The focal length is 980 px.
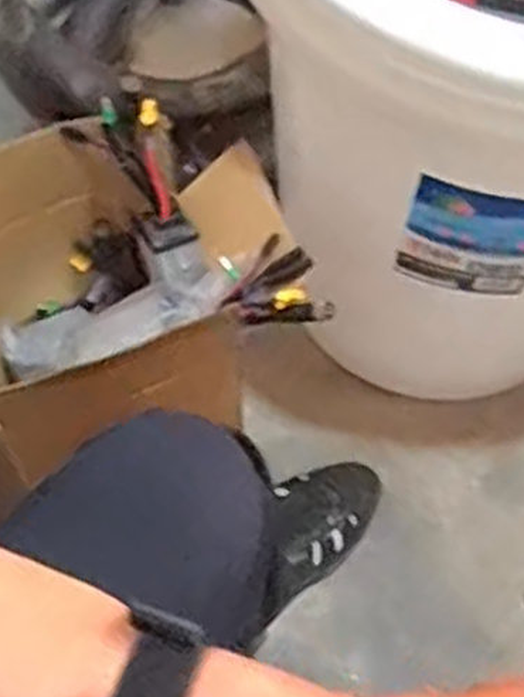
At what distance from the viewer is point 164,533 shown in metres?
0.503

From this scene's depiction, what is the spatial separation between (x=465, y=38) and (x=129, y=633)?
1.436ft

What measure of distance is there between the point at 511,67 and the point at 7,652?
46.1 centimetres

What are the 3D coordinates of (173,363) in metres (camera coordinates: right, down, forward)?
(-0.063, 0.011, 0.715)

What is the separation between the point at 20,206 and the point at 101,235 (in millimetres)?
89

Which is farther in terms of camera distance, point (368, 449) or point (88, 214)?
point (368, 449)

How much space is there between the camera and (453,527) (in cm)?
95.9

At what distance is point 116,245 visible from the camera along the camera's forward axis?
0.867 meters

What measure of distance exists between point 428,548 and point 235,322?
0.370m

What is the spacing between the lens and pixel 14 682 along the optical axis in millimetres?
284

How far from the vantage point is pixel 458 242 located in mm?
757

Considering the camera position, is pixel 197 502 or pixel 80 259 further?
pixel 80 259

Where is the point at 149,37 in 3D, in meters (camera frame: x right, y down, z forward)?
(-0.143, -0.398, 1.271)

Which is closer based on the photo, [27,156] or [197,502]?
[197,502]

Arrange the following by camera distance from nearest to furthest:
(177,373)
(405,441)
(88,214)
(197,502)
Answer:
1. (197,502)
2. (177,373)
3. (88,214)
4. (405,441)

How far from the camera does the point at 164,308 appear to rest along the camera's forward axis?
737 mm

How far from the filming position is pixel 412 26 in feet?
1.996

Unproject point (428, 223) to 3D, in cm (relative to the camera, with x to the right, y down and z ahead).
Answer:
(12.9, -9.7, 75.4)

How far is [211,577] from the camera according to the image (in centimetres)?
50.6

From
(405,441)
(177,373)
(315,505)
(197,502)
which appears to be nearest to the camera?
(197,502)

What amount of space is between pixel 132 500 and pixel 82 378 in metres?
0.201

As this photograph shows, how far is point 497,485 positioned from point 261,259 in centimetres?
39.6

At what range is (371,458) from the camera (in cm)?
99.3
